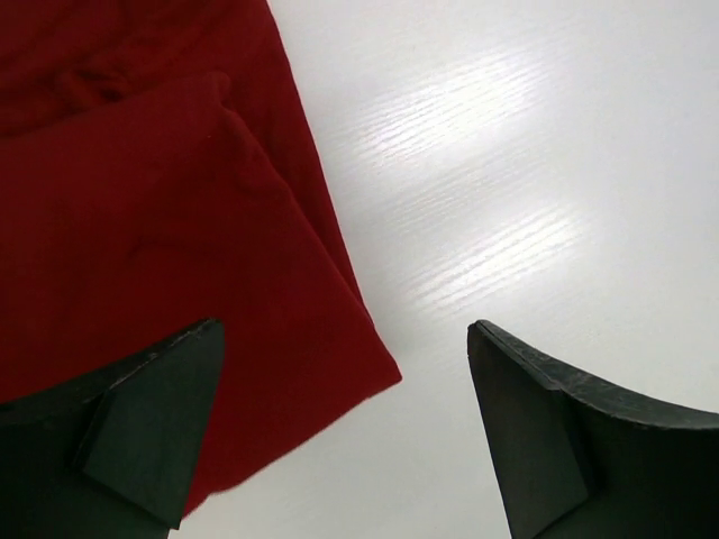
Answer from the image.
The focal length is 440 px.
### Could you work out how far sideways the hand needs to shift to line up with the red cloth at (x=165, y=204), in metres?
left 0.087

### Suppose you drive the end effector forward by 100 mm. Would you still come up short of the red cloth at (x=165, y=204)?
No

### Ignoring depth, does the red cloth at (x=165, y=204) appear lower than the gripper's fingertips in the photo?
No

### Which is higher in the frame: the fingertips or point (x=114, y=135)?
Point (x=114, y=135)

